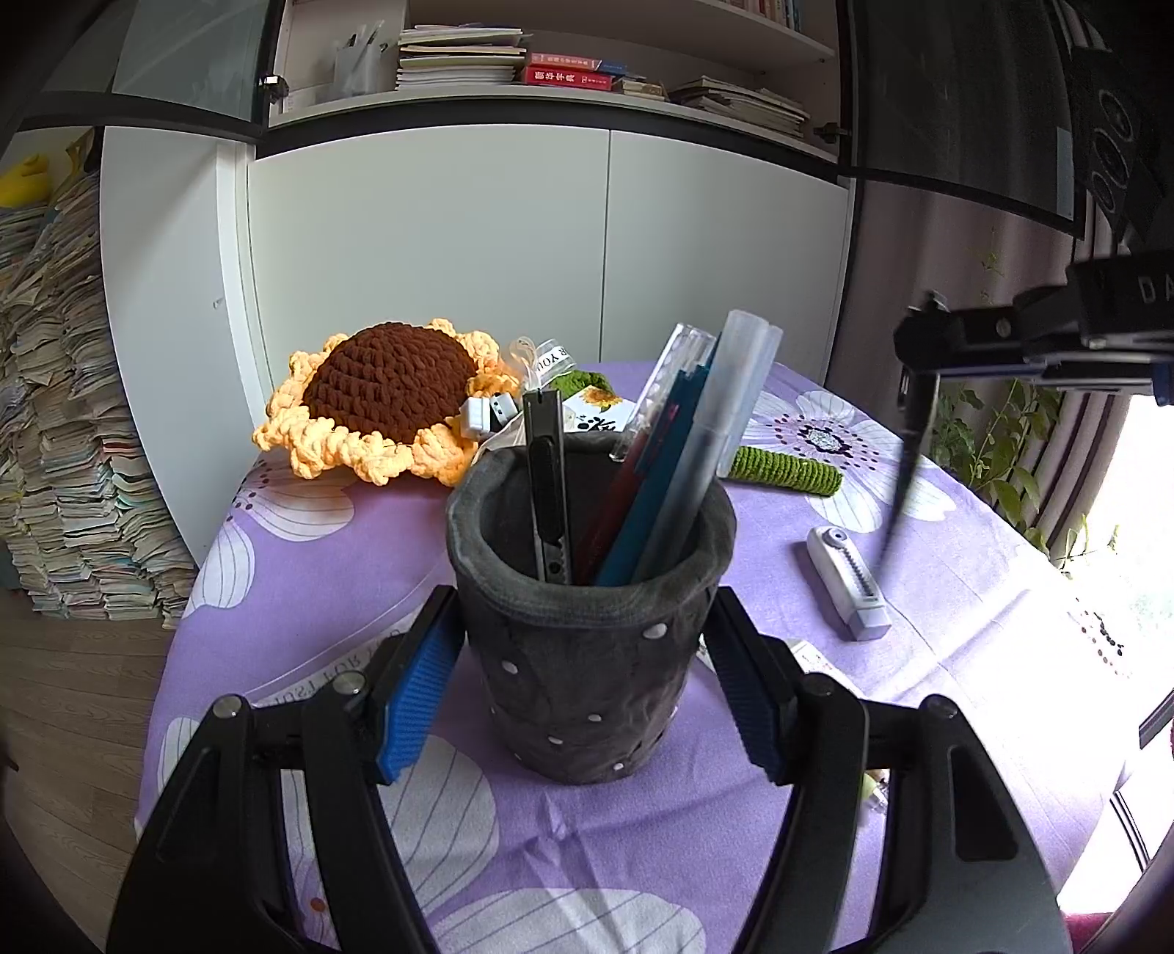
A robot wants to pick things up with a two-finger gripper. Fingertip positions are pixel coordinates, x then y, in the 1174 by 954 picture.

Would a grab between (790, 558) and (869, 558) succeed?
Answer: Yes

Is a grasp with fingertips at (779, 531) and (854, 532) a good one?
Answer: No

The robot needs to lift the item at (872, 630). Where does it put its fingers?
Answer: [[789, 580], [892, 580]]

